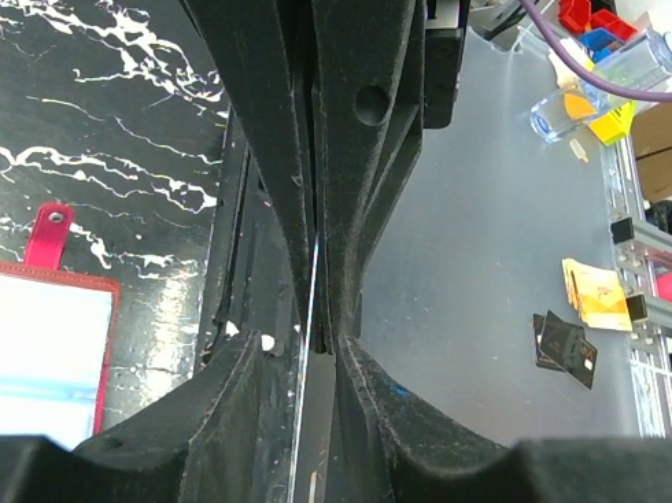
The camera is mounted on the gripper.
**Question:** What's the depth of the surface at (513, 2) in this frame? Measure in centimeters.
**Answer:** 70.7 centimeters, roughly.

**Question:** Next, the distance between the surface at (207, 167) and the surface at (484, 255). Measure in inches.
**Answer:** I get 12.0 inches.

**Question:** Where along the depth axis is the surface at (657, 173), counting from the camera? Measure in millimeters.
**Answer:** Looks like 2358 millimeters.

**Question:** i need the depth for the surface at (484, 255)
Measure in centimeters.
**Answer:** The surface at (484, 255) sits about 57.6 centimeters away.

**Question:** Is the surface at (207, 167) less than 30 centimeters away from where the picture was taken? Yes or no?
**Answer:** No

